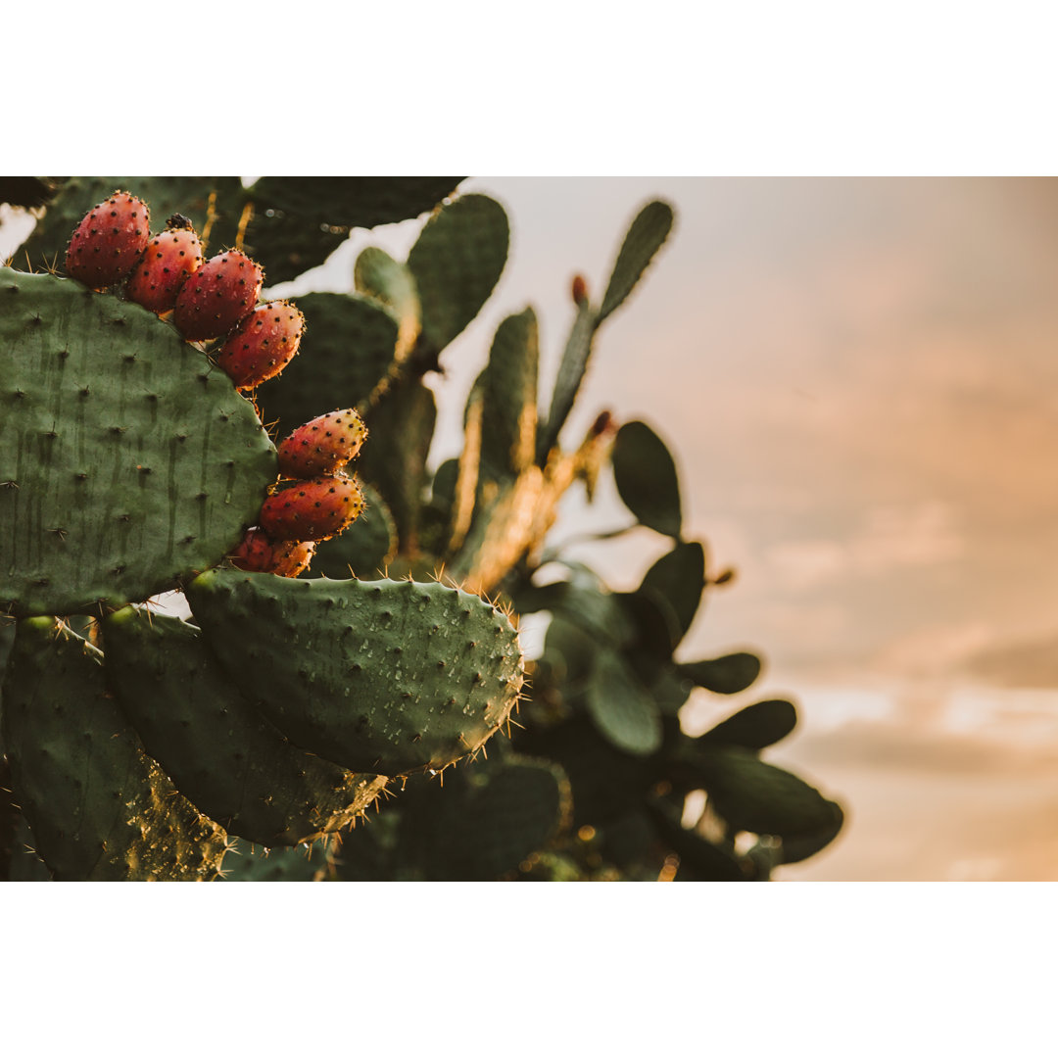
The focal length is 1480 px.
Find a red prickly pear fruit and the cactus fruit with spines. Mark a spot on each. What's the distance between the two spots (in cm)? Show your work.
Red prickly pear fruit: pixel (312, 507), depth ≈ 109.8 cm
Cactus fruit with spines: pixel (108, 241), depth ≈ 109.4 cm
Gap in the image plane ≈ 24.9 cm
Depth gap = 109.8 − 109.4 = 0.4 cm
Straight-line distance = √(gap in the image plane² + depth gap²) = √(24.9² + 0.4²) = 24.9 cm
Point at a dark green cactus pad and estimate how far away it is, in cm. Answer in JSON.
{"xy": [364, 664], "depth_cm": 107.0}
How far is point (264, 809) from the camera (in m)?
1.117
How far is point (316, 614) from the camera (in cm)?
107.6
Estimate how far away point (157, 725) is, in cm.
109.8
